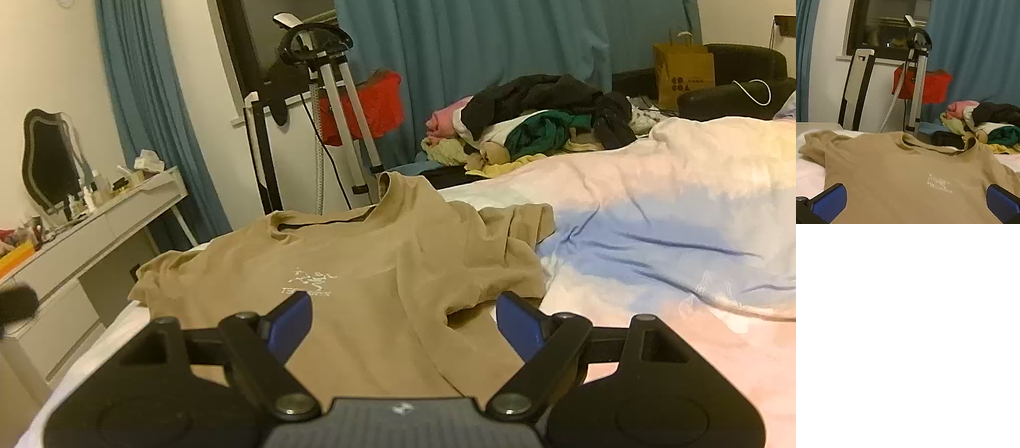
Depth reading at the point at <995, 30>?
About 1.76 m.
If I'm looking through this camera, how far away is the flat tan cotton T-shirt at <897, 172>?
About 0.52 m.
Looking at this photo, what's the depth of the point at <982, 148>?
About 0.68 m.
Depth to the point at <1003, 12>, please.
About 1.74 m.
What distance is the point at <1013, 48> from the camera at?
About 1.77 m.
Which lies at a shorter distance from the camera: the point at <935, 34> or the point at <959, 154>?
The point at <959, 154>.
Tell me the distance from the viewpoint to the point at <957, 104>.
About 1.68 m.
